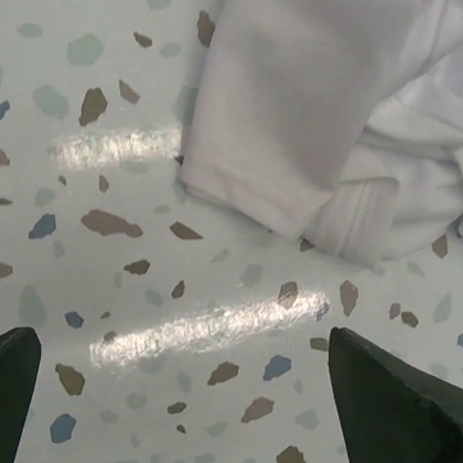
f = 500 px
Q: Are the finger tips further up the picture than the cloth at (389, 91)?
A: no
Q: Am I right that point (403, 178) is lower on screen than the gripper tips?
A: no
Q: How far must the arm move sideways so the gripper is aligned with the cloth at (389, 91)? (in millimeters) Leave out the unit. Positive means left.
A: -85
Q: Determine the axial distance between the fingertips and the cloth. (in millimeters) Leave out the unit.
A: 111
